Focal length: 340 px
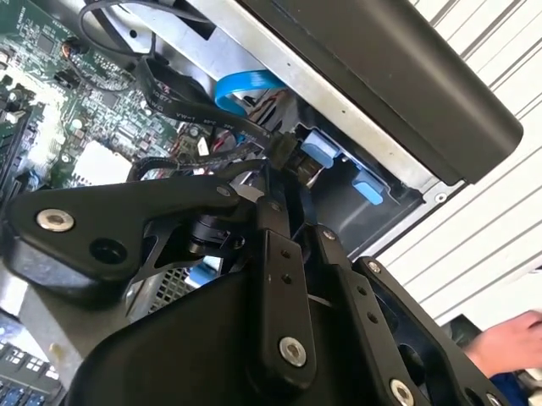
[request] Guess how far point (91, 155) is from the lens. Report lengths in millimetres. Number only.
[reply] 307
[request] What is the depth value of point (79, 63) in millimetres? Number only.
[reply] 273
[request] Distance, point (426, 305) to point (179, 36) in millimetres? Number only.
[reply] 402
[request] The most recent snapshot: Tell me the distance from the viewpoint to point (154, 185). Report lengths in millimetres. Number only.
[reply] 97
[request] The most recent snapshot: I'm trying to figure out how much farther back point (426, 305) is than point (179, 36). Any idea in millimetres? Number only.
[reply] 229
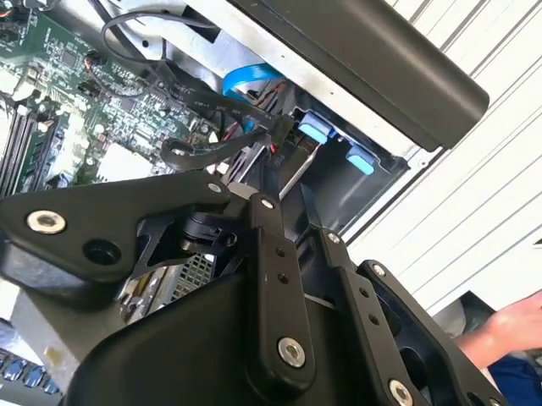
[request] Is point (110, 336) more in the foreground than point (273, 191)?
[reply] yes
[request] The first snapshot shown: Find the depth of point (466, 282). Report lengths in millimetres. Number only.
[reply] 390
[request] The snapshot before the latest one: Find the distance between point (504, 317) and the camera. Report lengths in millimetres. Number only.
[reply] 569
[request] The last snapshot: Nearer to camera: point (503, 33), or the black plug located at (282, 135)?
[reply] black plug located at (282, 135)
